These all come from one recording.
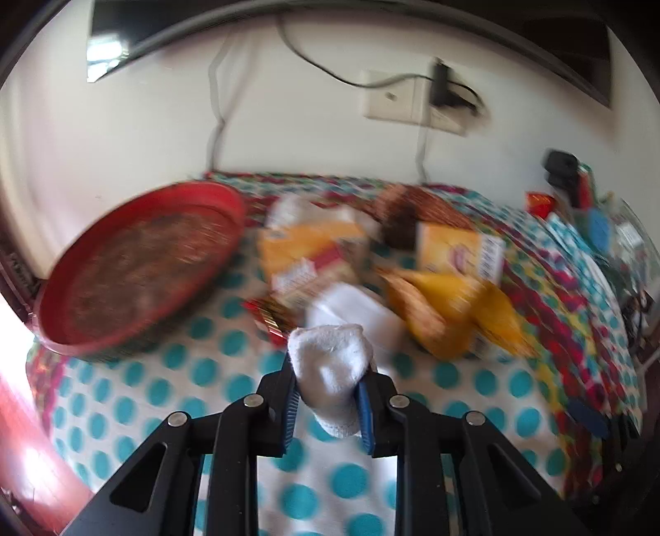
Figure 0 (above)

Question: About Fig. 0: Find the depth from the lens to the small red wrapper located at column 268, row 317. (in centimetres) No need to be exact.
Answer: 19

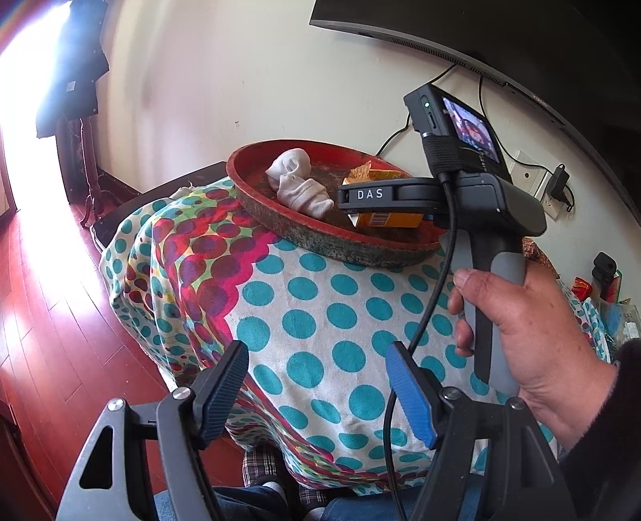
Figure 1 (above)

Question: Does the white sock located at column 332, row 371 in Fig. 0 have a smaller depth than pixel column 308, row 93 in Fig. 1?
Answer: yes

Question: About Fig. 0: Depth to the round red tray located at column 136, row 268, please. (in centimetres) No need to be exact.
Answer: 26

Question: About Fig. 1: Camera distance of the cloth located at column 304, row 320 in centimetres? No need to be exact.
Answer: 18

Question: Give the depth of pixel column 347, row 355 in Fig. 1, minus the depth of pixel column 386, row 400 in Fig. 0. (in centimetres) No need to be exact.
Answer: 8

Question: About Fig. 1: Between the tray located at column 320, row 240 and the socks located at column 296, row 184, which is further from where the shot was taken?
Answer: socks

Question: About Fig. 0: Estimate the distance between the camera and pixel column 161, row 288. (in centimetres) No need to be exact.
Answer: 23

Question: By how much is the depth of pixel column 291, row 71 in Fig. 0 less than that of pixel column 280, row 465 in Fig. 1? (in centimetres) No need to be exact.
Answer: 17

